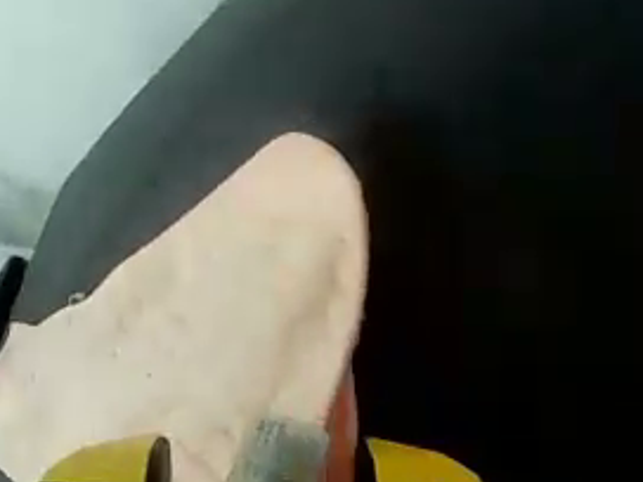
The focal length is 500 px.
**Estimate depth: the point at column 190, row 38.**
About 22.8 inches.

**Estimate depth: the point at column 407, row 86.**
About 7.4 inches.

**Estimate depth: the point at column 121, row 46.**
About 24.2 inches.

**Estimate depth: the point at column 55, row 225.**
About 32.0 inches.

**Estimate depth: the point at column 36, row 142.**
About 33.2 inches.

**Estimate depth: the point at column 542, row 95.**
About 5.3 inches.

